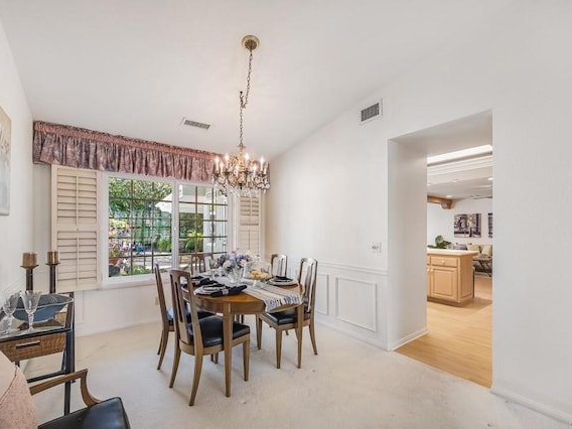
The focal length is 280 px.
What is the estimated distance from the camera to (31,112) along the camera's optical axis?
3.14 metres

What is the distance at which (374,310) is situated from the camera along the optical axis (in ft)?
11.0

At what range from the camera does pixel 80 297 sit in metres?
3.56

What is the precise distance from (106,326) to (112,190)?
1807 mm

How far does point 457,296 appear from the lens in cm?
485

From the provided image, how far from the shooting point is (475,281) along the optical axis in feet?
24.0

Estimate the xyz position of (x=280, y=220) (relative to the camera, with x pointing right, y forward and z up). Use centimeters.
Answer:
(-9, 496, -10)

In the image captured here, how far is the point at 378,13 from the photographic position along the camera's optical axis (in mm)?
2359

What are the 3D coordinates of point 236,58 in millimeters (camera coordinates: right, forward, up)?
(-475, 2711, 1487)

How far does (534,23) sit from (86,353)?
5178 millimetres

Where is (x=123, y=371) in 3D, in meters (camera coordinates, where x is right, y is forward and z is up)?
(-1.56, 2.72, -1.50)

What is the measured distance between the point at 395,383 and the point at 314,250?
2.03 meters

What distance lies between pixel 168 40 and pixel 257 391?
10.2 feet

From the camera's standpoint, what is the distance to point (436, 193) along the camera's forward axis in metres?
7.88

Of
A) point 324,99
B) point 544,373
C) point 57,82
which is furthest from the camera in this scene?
point 324,99

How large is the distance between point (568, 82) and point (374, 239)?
82.2 inches

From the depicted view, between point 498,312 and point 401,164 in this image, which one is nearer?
point 498,312

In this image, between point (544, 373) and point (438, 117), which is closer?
point (544, 373)

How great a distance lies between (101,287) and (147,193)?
1.40 m

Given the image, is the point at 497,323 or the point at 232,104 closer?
the point at 497,323

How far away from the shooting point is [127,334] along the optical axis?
3591 mm

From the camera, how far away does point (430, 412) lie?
2146mm

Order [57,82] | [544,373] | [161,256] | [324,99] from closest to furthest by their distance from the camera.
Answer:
[544,373]
[57,82]
[324,99]
[161,256]
